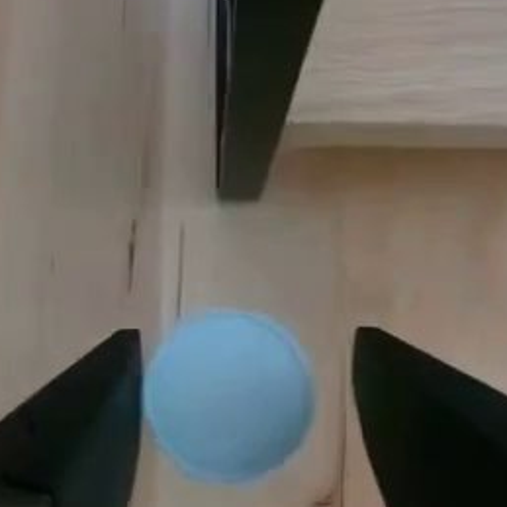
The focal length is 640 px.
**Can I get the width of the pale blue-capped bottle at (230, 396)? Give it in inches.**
About 1.0 in, judging by the image.

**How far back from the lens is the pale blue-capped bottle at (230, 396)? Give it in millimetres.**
It's about 95 mm away.

